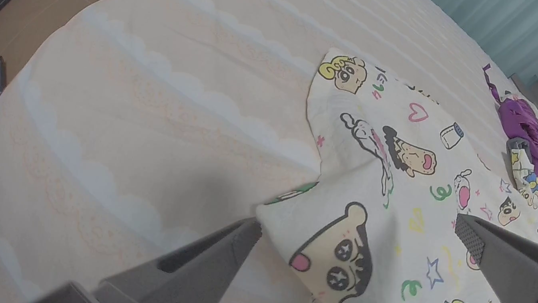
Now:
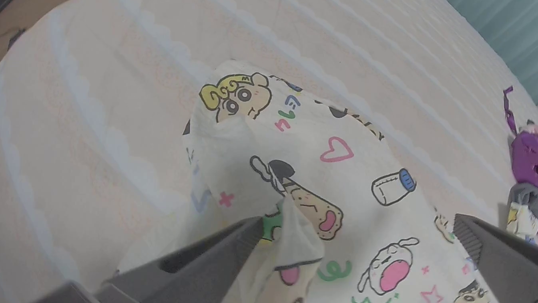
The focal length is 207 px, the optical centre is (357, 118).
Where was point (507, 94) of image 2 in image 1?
[486, 71]
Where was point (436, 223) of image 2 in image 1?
[479, 157]
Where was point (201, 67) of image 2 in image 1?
[303, 61]
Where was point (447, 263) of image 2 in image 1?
[490, 185]
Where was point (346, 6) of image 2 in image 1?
[366, 8]
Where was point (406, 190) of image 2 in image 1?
[459, 137]
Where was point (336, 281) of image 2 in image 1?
[444, 200]
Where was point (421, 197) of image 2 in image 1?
[467, 141]
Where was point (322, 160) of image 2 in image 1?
[411, 120]
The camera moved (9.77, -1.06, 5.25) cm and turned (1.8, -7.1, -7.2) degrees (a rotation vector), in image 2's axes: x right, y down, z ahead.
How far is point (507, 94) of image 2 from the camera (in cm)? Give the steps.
Match in image 1: (486, 71)
Lens distortion: too large to triangulate
Estimated depth ≈ 56.8 cm
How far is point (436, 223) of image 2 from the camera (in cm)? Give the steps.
Match in image 1: (479, 157)
Lens distortion: too large to triangulate
Estimated depth ≈ 14.5 cm
